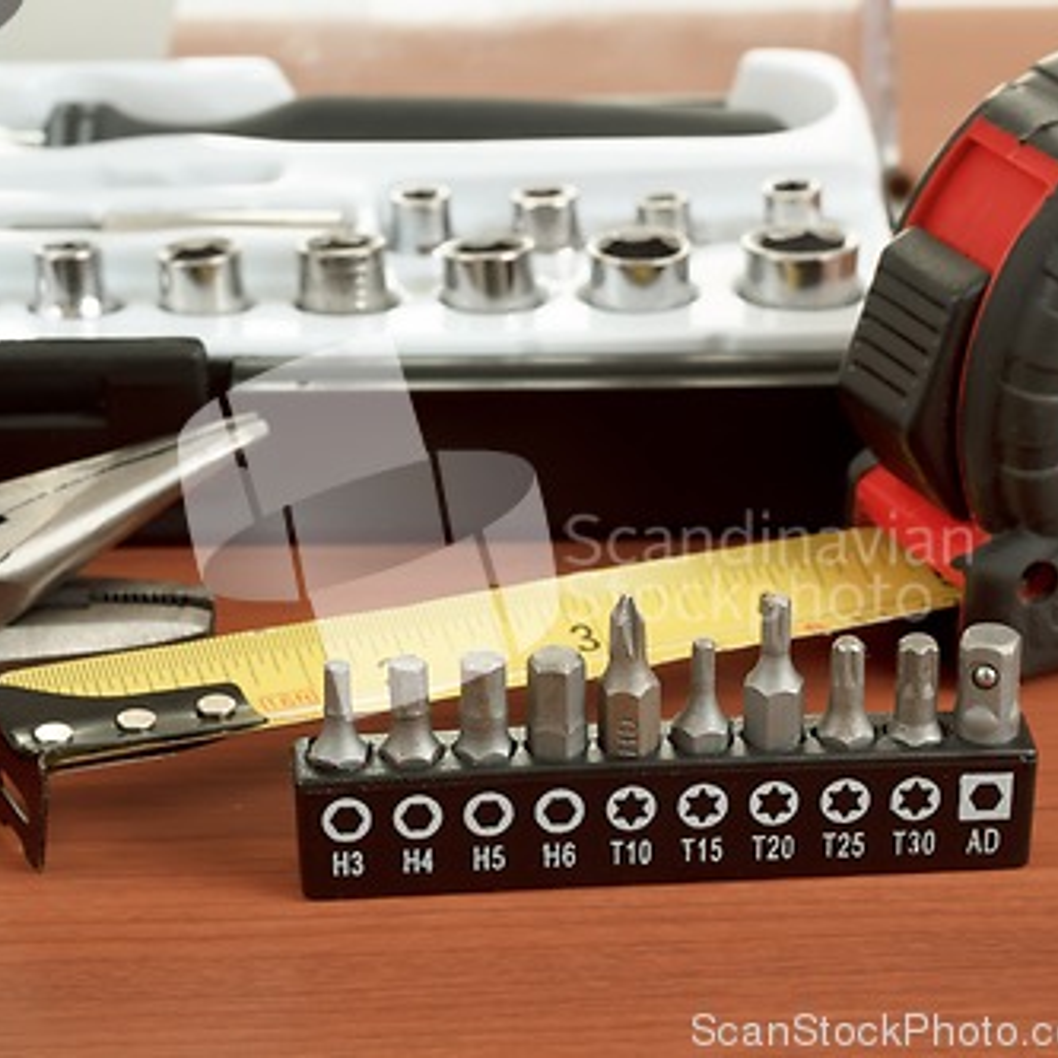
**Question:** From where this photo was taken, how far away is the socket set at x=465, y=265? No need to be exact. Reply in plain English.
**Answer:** From where the picture was taken, the socket set at x=465, y=265 is about 0.63 metres away.

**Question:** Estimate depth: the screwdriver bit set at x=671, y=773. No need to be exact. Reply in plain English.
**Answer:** From the lens, the screwdriver bit set at x=671, y=773 is about 0.54 metres away.

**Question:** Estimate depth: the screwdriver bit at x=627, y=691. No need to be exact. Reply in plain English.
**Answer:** The camera's distance to the screwdriver bit at x=627, y=691 comes out to 0.54 metres.

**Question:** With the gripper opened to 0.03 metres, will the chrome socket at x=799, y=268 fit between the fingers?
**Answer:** yes

